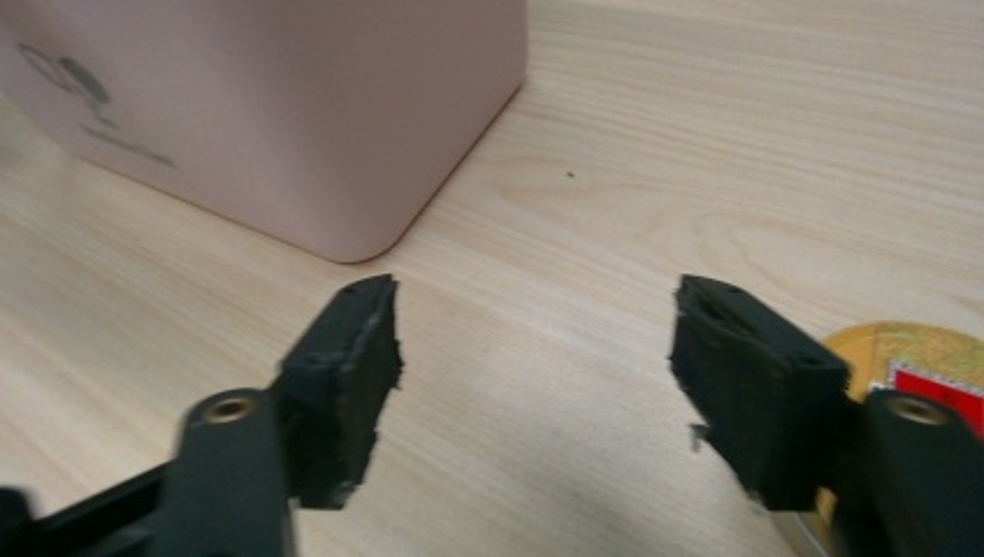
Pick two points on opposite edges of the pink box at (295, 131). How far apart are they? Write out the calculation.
Physical span ~ 20.2 cm
Edges: (45, 131), (481, 131)
Span in the image = 481 - 45 = 436 px
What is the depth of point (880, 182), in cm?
19.1
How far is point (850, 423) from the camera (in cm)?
6.8
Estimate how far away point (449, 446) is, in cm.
14.8
